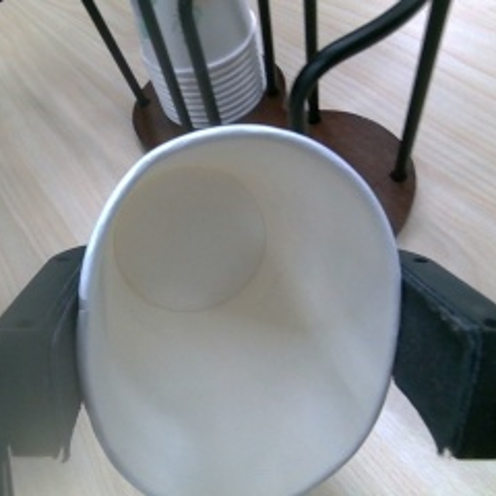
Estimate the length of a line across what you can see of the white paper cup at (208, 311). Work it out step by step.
Real size ≈ 5.9 cm
Edges: (81, 311), (397, 311)
Size in the image = 397 − 81 = 316 px
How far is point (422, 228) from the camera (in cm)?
22.9
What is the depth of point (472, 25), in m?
0.293
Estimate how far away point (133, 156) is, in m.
0.310
